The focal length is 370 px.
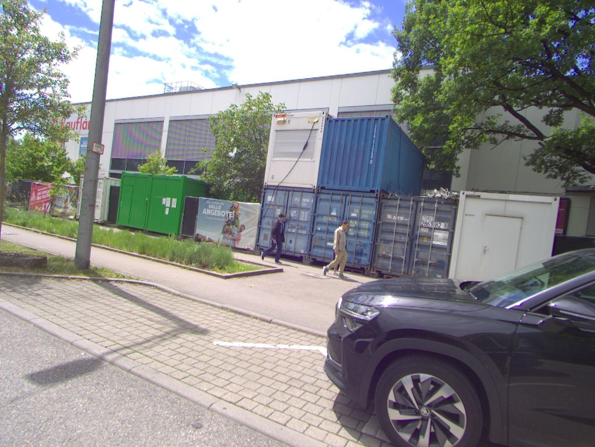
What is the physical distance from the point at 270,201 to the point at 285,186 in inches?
34.7

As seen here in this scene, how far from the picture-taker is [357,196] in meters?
13.1

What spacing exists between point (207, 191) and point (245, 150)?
3.01 metres

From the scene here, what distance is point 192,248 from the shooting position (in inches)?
402

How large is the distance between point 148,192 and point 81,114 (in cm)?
1012

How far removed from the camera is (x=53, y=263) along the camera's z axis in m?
8.04

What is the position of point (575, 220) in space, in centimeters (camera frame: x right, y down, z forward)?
(1456, -15, 2001)

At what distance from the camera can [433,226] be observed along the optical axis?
11.8 meters

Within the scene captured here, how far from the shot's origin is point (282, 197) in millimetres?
14692

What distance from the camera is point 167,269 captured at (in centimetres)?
883

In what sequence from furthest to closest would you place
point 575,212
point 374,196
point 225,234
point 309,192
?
point 575,212, point 225,234, point 309,192, point 374,196

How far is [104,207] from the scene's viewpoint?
20.8m

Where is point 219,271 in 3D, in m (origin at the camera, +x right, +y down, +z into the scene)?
(-2.00, 1.18, 9.25)

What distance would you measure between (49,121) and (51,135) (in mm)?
316

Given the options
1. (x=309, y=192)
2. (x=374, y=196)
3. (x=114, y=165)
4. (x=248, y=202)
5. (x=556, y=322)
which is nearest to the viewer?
(x=556, y=322)

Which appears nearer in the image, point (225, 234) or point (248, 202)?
point (225, 234)

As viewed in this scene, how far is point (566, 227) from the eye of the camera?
2011 cm

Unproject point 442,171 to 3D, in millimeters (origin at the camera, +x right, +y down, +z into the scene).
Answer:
(6573, -2277, 17093)

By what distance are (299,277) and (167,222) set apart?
1001cm

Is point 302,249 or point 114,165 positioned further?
point 114,165

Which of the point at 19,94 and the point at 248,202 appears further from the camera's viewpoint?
the point at 248,202

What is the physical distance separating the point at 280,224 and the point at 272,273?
296cm

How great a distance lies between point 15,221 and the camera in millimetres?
14916
